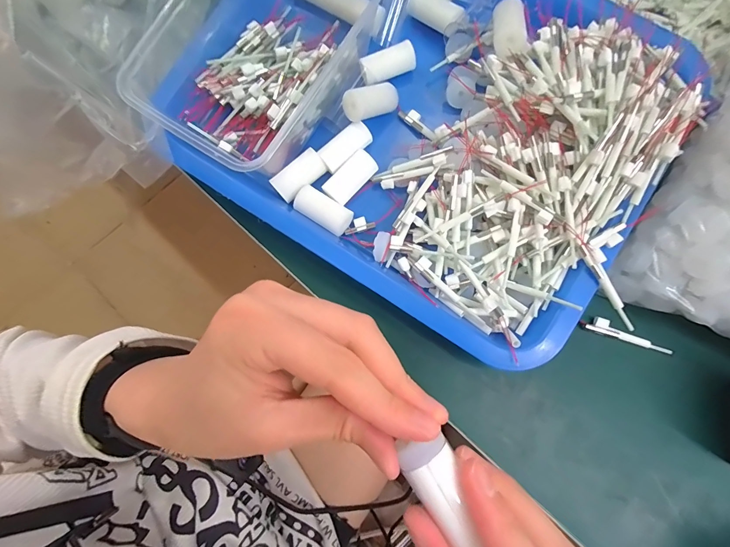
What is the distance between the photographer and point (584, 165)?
22.2cm

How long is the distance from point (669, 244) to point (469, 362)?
0.144 m

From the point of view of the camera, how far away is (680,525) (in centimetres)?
22.0

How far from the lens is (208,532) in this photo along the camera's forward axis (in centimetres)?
29.6

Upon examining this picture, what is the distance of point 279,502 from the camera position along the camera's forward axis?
35.7 cm

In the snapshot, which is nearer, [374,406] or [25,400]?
[374,406]

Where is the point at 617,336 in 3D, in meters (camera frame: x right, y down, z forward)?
(0.175, 0.043, 0.243)

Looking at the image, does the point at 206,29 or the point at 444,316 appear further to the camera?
the point at 206,29

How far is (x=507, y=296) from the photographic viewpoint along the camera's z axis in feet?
0.767

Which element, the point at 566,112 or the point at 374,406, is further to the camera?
the point at 566,112

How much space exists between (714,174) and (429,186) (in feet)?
0.557

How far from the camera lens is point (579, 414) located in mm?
238

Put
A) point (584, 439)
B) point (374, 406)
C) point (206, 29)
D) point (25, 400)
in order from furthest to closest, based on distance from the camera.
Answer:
point (206, 29) → point (584, 439) → point (25, 400) → point (374, 406)

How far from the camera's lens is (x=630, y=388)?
0.240m

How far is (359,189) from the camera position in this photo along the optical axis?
260 millimetres

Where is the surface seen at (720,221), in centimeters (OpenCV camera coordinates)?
(20.5, -3.0, 20.2)

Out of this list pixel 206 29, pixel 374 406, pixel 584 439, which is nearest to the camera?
pixel 374 406

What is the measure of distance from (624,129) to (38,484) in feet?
1.308

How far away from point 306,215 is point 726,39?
0.352m

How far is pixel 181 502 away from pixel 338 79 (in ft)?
1.167

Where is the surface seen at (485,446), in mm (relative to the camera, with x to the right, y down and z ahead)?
(82, 117, 237)

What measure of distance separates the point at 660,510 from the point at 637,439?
0.041m

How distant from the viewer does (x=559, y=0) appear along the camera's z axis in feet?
0.797
